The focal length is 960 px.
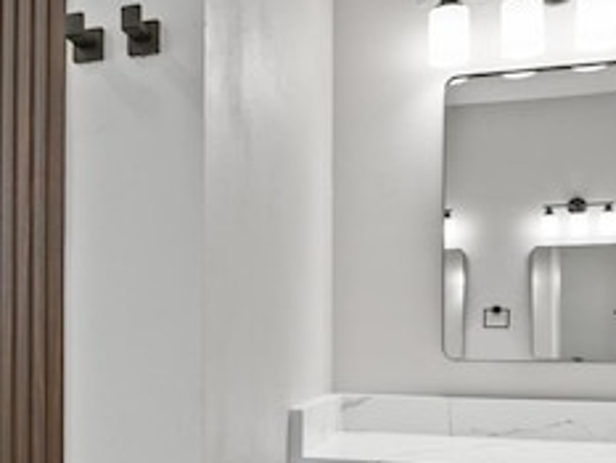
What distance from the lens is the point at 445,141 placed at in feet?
8.51

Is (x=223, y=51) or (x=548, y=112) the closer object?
(x=223, y=51)

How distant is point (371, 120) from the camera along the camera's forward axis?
2.64m

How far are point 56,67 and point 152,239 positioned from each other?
0.33 m

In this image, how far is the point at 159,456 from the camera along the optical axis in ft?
4.76

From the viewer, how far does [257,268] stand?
1.83 meters

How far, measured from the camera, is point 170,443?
4.75 feet

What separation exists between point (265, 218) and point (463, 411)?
91cm

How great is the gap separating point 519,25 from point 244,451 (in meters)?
1.37

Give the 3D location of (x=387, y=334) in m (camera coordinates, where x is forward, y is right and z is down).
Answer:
(2.60, 0.20, 0.28)

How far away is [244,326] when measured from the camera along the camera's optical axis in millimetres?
1713

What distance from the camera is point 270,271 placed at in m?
1.95

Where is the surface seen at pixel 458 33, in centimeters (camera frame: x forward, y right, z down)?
(255, 36, -49)

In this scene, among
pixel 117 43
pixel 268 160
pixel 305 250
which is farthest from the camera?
pixel 305 250

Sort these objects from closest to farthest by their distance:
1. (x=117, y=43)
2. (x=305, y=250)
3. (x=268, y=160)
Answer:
(x=117, y=43) → (x=268, y=160) → (x=305, y=250)

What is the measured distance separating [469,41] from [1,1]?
1.38 metres

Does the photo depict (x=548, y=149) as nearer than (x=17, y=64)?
No

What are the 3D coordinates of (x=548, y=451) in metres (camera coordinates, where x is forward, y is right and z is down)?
(2.23, 0.53, 0.49)

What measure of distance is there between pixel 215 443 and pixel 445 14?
4.76 ft

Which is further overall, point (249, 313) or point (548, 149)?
point (548, 149)

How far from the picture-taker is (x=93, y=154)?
4.96ft

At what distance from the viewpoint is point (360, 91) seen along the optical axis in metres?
2.65

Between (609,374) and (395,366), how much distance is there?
1.69ft
